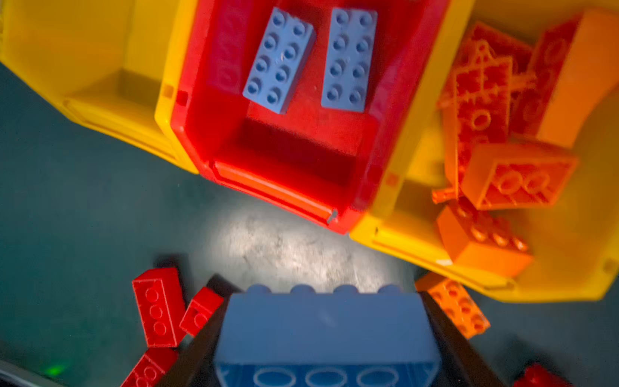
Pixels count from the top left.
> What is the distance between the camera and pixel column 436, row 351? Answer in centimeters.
Roughly 6.4 cm
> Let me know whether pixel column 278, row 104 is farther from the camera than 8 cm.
Yes
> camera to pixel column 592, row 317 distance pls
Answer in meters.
Roughly 0.212 m
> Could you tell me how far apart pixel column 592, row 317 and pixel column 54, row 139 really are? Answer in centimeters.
Roughly 50.4 cm
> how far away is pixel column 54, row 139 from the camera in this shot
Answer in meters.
Roughly 0.246 m
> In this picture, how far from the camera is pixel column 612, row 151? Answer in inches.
Roughly 5.1 in
